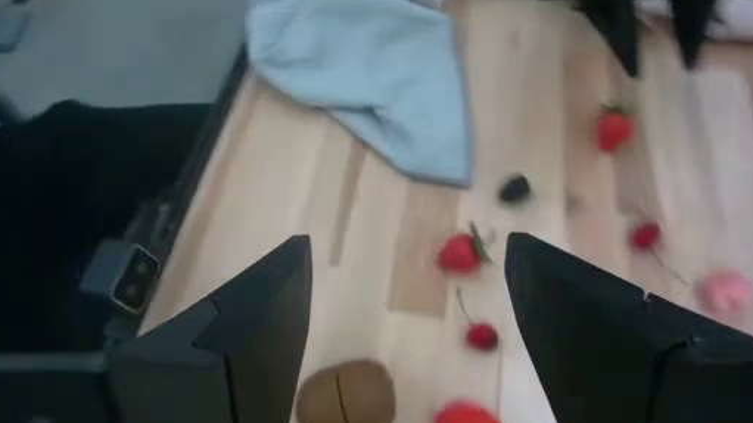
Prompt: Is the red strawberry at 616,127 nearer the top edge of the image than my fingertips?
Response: yes

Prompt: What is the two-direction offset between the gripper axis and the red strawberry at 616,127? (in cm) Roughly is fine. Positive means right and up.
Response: +21, -6

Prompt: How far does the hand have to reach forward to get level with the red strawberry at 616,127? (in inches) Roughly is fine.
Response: 12

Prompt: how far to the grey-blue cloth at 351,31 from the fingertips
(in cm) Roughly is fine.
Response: 42

